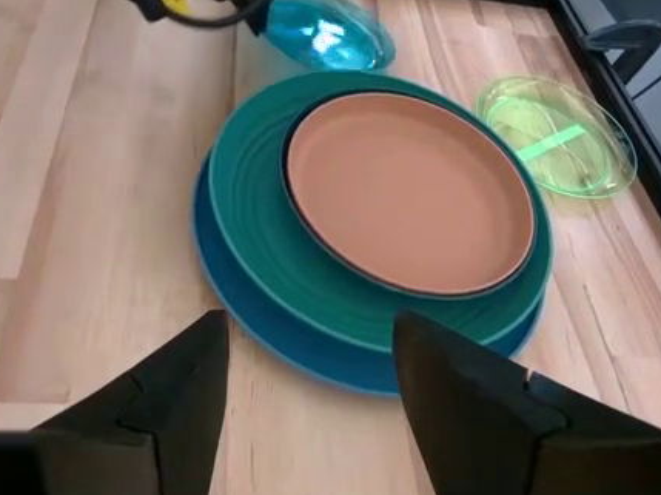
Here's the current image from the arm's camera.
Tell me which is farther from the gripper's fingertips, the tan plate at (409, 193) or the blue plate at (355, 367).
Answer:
The tan plate.
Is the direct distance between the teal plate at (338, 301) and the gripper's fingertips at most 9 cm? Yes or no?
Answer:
No.
